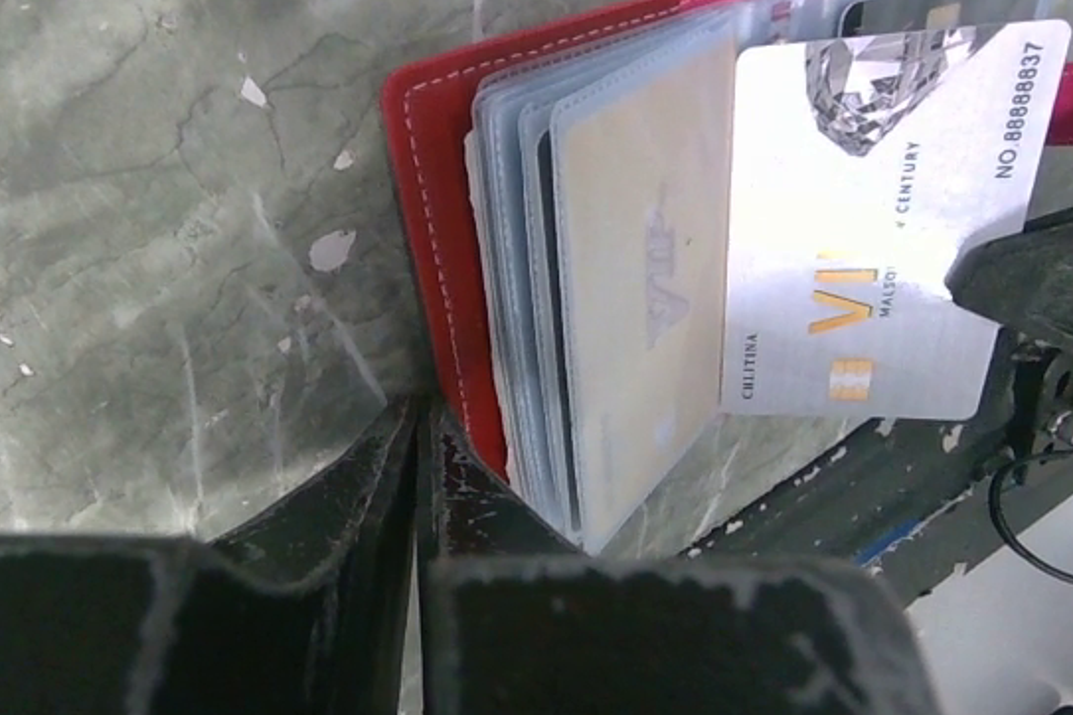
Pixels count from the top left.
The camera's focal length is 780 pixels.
[request] Depth of the red cover at (425, 101) from the viewer?
[reply] About 12.0 cm
[request] For the log: distance between the red cover at (425, 101) and the silver-white credit card at (888, 151)?
[reply] About 8.9 cm
[request] What's the camera depth reading for the silver-white credit card at (888, 151)?
[reply] About 14.4 cm
[request] Is the silver-white credit card at (888, 151)'s width under 4.3 cm?
[reply] No
